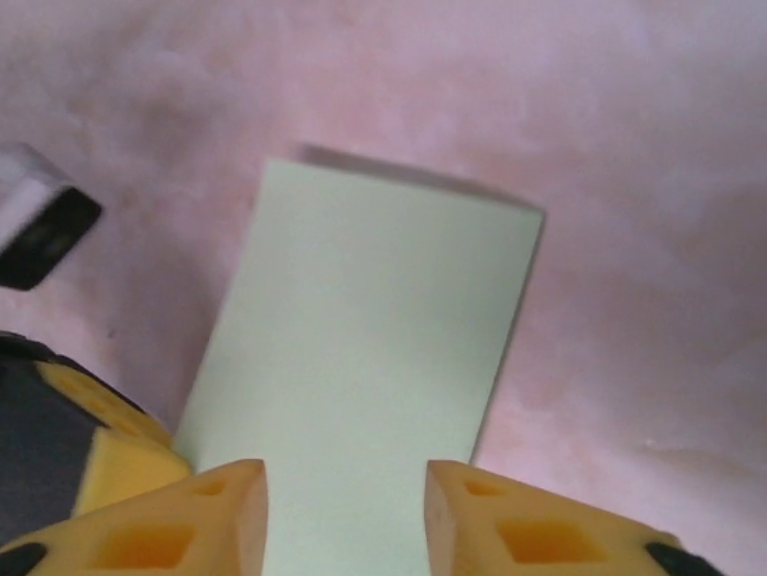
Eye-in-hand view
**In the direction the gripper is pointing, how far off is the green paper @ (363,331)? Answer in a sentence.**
The axial distance from the jaws to the green paper @ (363,331) is 0.088m.

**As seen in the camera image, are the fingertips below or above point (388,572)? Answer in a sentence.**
The fingertips appear above point (388,572) in the camera image.

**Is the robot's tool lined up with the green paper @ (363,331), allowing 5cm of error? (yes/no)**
Yes

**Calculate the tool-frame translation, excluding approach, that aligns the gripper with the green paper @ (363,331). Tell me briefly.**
Move 0.006m right and 0.022m down.

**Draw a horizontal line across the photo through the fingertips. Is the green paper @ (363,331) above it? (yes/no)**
Yes.

